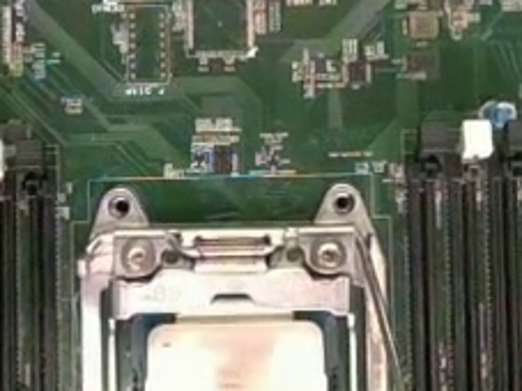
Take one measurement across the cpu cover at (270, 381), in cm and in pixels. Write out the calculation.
Physical size ≈ 7.9 cm
Edges: (80, 387), (402, 377)
Size in the image = √((402 - 80)² + (387 - 377)²) = 322 px
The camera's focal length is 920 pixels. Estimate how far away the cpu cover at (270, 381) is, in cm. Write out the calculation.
Depth = focal length × physical size / size in the image = 920 × 7.9 / 322 = 22.6 cm
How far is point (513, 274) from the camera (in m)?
0.224
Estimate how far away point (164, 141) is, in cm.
23.1
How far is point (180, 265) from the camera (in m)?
0.224
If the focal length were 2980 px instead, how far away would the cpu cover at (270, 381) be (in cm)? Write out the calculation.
Depth = focal length × physical size / size in the image = 2980 × 7.9 / 322 = 73.1 cm
